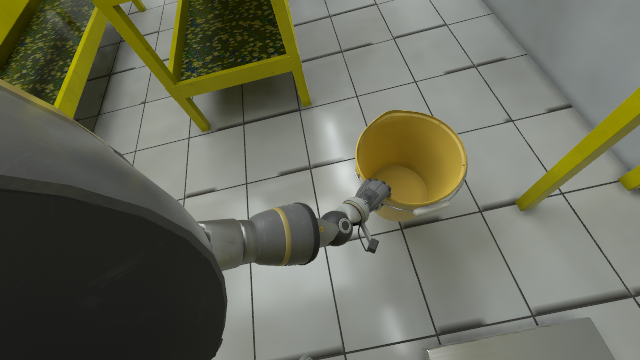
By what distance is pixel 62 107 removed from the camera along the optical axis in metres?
1.250

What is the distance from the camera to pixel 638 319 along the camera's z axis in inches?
31.58

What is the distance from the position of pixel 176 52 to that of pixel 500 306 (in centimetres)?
162.2

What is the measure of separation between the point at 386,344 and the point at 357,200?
0.549 meters

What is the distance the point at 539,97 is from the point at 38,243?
61.81 inches

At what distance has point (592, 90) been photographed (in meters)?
1.063

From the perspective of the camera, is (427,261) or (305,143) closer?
(427,261)

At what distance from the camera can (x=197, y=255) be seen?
0.257 feet

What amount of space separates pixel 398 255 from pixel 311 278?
1.046 ft

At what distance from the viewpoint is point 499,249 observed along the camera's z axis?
3.112 ft

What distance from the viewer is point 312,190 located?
1169 mm

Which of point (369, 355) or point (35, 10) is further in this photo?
point (35, 10)

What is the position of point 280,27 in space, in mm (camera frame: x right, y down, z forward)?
(-146, -562, 1036)

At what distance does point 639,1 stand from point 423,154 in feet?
2.602

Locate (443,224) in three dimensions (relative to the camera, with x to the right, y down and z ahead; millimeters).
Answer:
(447, 161, 1017)

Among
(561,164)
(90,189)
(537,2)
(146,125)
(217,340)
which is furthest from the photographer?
(146,125)

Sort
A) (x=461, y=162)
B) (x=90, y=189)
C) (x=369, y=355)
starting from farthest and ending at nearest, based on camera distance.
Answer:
(x=369, y=355) → (x=461, y=162) → (x=90, y=189)

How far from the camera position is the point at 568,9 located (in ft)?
3.553

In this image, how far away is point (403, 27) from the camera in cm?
156.8

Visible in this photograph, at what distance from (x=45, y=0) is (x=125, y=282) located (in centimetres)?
289.9

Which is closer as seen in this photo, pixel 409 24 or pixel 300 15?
pixel 409 24

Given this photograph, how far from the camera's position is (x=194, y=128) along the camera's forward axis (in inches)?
57.18

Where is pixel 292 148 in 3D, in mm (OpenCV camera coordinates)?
(-126, -145, 1290)
